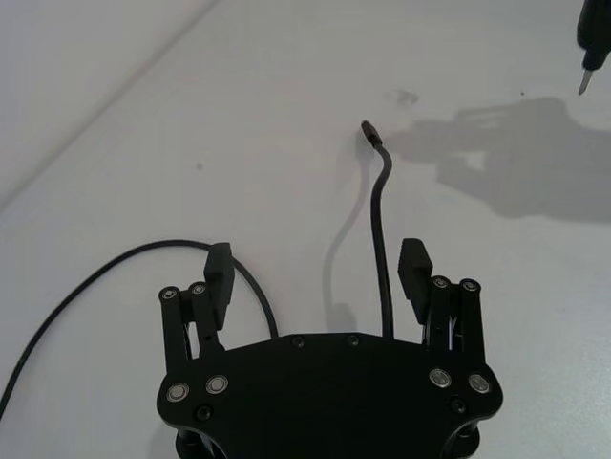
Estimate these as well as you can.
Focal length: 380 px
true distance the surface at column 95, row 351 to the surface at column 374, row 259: 8 inches
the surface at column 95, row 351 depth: 11 inches
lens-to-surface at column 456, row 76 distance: 12 inches
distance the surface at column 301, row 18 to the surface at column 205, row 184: 9 inches
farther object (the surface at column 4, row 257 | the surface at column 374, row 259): The surface at column 4, row 257
